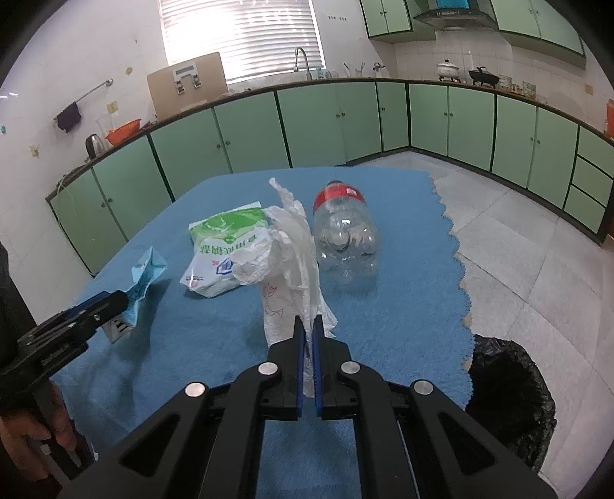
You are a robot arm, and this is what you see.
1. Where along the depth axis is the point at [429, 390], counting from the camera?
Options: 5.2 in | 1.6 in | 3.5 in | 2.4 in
2.4 in
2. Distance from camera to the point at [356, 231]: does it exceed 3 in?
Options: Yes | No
Yes
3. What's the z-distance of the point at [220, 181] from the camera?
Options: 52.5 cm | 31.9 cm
52.5 cm
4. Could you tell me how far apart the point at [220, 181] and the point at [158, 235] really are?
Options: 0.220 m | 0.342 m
0.220 m
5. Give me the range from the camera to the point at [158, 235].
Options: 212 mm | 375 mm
375 mm
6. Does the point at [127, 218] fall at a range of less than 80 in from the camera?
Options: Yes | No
Yes
